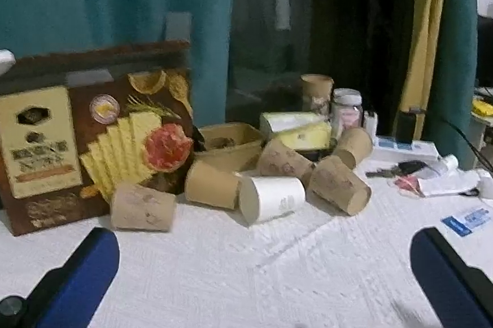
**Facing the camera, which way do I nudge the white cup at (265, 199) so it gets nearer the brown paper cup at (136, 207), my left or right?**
right

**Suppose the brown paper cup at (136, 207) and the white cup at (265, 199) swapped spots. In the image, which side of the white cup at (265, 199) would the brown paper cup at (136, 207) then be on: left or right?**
right

